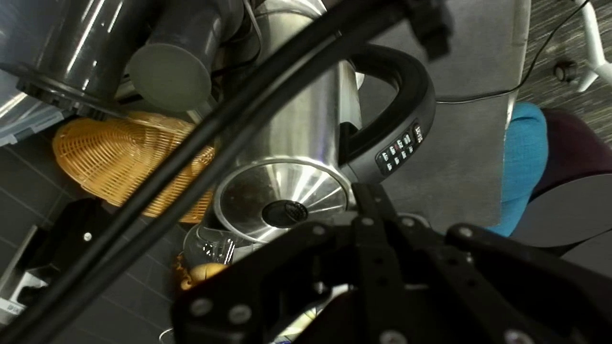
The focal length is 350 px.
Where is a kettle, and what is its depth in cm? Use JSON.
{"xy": [311, 153], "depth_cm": 26.0}
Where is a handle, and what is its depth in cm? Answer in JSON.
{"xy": [377, 148], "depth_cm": 27.0}
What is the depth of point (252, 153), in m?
0.259
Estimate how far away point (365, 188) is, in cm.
16.1
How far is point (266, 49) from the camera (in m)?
0.344
